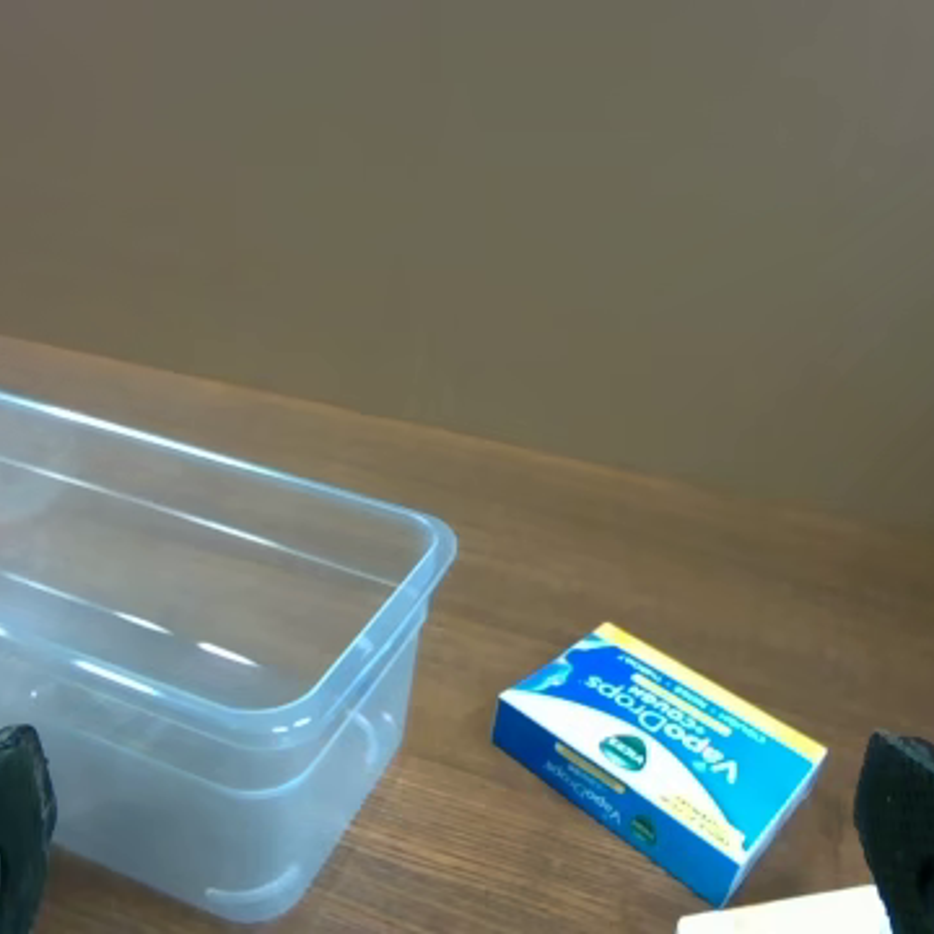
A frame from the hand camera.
Operator: For a grab at the centre of this view, which way should the robot correct to get the blue box at (668, 756), left or right?
Robot: Right.
Operator: If you read the photo like a line of Hebrew text, does the container at (159, 600) come after or before the middle?
Robot: After.
